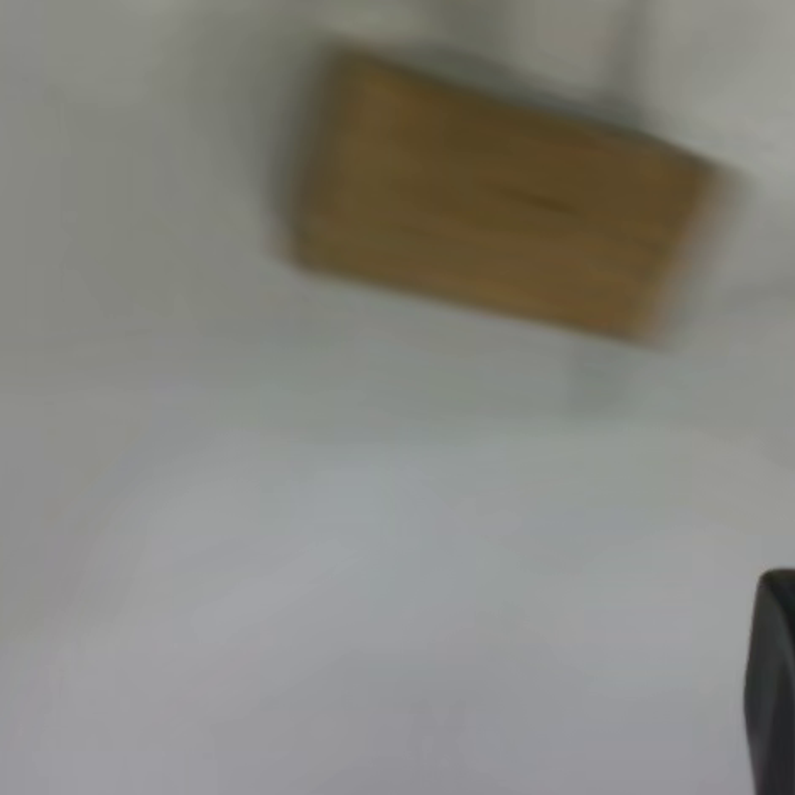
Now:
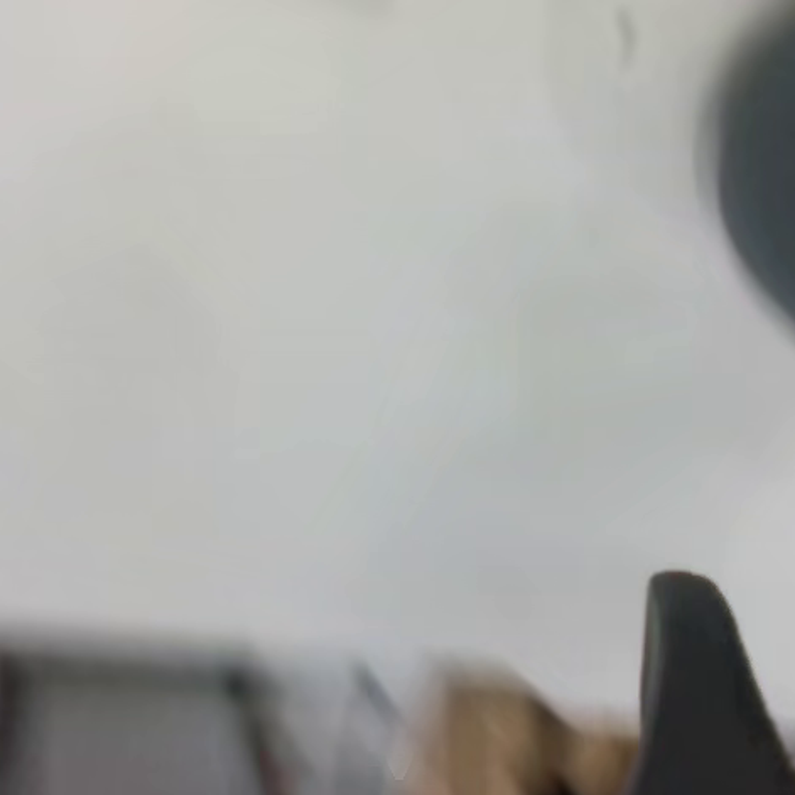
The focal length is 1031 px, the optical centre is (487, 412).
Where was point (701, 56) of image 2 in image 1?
out of view
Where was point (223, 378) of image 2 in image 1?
out of view
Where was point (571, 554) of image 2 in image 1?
out of view
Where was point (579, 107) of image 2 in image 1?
out of view
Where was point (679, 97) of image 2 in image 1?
out of view
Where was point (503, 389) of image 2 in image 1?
out of view
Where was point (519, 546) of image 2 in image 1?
out of view
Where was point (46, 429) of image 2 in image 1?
out of view
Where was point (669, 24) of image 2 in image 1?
out of view
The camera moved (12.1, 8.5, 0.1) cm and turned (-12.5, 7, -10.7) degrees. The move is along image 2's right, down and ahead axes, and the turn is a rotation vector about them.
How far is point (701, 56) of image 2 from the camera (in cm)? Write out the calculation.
In image 1: out of view, so can't triangulate
Depth by eye ≈ 28.3 cm
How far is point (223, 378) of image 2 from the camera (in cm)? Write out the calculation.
In image 1: out of view, so can't triangulate
Depth by eye ≈ 31.4 cm
